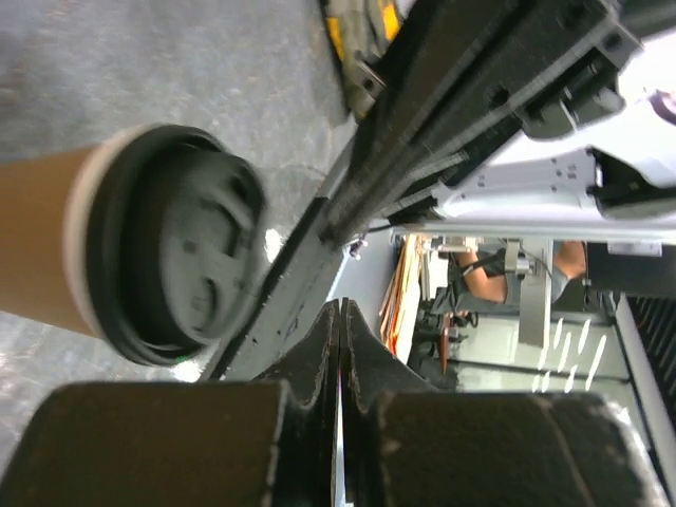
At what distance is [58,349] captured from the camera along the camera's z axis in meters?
0.209

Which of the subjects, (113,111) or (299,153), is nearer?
(113,111)

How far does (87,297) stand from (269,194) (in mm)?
301

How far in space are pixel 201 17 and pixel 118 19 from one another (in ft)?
0.271

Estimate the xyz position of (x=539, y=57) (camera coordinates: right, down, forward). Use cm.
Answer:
(6.7, -6.8, 14.1)

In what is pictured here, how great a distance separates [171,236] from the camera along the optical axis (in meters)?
0.135

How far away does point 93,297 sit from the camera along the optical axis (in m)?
0.126

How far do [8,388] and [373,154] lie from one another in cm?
19.4

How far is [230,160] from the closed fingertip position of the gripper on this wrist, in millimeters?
69

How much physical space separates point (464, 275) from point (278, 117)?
1.414 metres

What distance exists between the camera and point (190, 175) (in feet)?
0.467

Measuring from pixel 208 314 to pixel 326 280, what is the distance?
428mm

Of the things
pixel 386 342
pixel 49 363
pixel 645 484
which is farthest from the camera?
pixel 386 342

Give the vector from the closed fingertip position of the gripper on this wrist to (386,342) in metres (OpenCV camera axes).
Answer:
(0.094, 0.175, 0.763)

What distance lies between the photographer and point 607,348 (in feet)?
13.834

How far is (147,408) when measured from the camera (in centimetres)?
3.3

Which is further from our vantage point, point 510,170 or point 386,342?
point 386,342

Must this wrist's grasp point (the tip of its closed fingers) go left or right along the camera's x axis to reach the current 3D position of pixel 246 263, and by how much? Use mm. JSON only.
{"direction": "left", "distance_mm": 40}

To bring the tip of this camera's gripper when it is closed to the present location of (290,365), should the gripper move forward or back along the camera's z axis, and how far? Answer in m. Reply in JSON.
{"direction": "back", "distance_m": 0.063}

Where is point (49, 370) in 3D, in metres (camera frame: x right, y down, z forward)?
(-0.147, 0.058, 0.204)

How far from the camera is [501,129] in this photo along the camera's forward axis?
0.182m

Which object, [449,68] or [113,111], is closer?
[449,68]

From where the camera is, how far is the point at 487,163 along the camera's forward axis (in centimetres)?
19.6

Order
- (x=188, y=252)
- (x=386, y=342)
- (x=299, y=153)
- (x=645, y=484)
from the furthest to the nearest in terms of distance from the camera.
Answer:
(x=386, y=342) > (x=299, y=153) > (x=188, y=252) > (x=645, y=484)

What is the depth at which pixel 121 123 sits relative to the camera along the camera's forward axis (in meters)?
0.240

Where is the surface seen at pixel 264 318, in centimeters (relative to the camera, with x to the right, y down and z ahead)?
(-8.0, 6.4, 41.7)

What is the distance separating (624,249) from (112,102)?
3.721 ft
